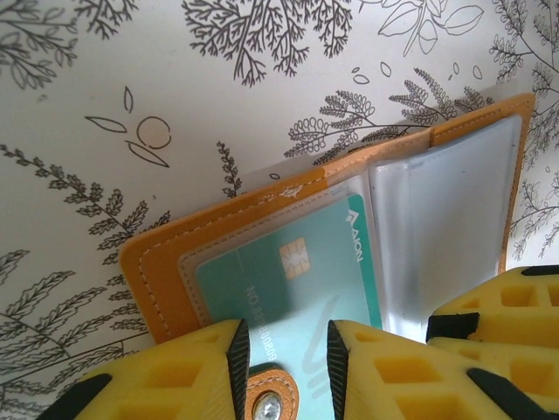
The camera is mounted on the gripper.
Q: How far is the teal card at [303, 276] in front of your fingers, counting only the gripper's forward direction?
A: 0.013 m
